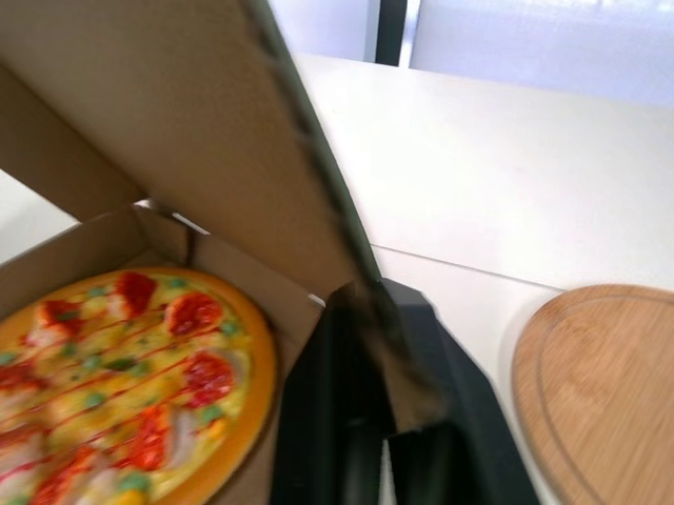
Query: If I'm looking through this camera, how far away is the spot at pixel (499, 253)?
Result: Estimated at 0.35 m.
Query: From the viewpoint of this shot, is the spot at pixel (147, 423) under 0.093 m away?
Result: no
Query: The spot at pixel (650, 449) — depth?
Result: Approximately 0.22 m.
